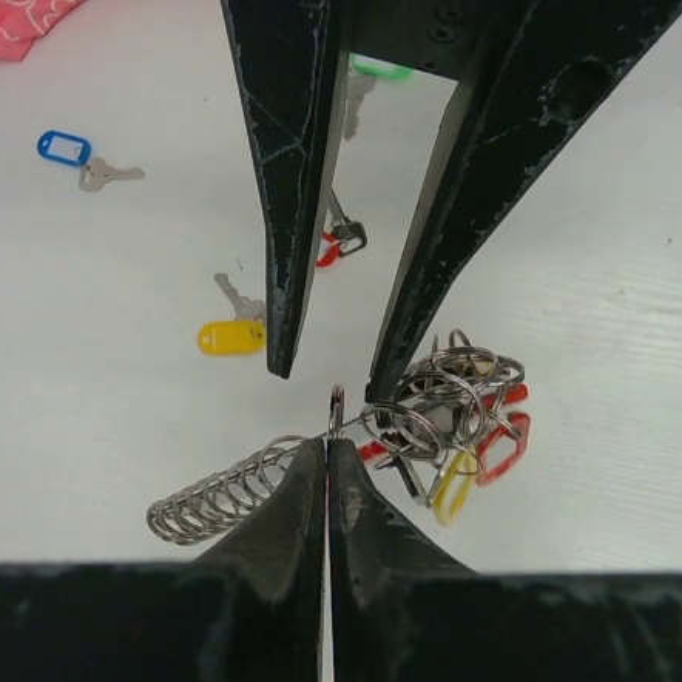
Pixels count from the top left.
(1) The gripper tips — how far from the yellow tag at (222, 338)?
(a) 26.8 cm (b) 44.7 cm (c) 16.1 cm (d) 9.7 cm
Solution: a
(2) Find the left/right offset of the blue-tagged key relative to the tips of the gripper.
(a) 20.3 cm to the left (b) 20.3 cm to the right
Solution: a
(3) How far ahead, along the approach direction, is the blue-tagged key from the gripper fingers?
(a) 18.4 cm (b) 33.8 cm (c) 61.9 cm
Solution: b
